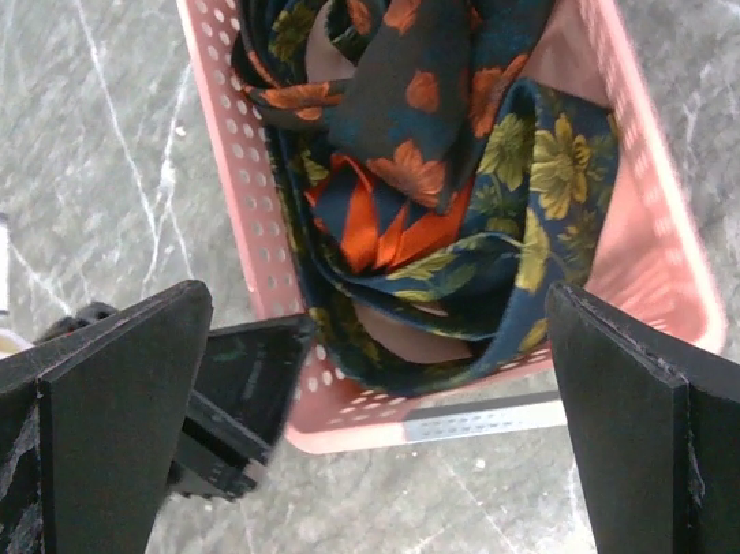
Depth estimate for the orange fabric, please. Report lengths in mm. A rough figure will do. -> Maybe 343 millimetres.
